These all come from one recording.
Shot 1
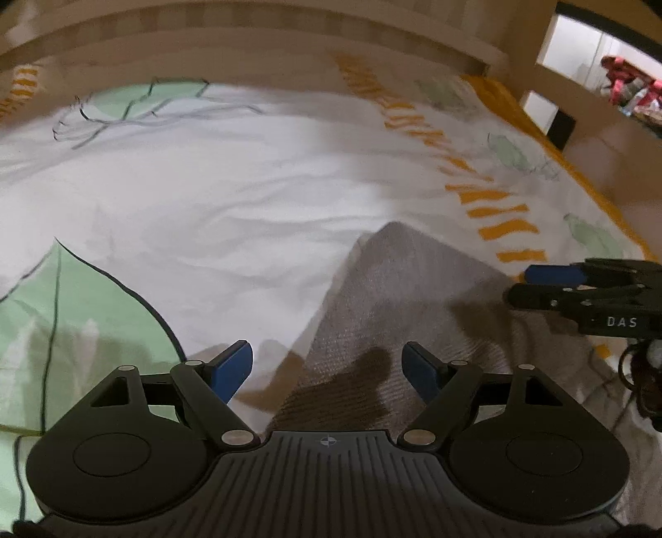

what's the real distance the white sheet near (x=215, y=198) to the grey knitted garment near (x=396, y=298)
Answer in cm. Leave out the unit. 16.1
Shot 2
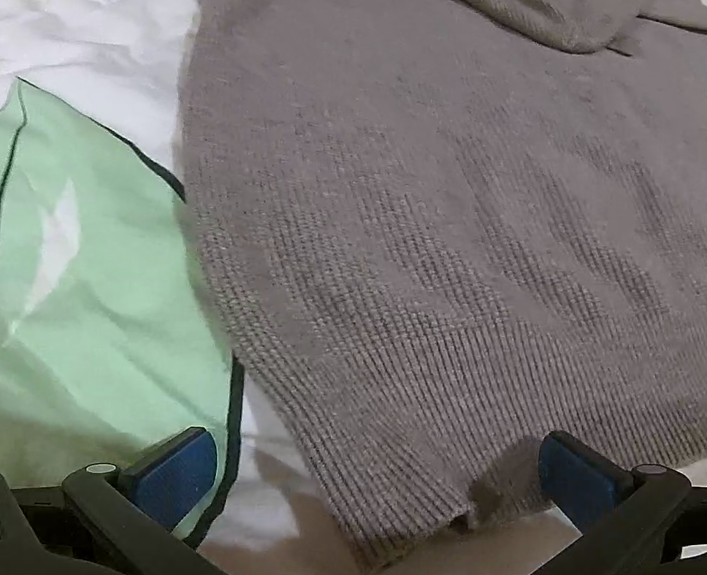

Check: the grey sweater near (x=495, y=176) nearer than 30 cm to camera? yes
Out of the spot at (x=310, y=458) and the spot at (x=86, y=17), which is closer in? spot at (x=310, y=458)
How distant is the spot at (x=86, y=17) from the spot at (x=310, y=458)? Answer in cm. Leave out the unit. 29.5
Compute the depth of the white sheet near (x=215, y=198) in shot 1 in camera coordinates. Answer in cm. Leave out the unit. 23.2
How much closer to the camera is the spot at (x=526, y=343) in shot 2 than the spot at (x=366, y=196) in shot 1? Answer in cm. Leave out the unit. 11.2
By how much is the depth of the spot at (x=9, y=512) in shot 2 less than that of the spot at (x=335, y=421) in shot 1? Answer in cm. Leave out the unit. 5.3
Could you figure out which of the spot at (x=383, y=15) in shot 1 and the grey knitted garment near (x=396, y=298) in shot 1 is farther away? spot at (x=383, y=15) in shot 1
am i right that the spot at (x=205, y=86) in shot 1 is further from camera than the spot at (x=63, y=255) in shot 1 yes
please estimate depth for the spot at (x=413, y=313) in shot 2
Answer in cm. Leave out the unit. 15.8
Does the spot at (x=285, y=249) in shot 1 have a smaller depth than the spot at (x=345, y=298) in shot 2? no
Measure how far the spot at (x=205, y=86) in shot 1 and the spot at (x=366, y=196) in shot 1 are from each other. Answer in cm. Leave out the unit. 31.6
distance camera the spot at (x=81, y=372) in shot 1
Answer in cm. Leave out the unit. 12.7
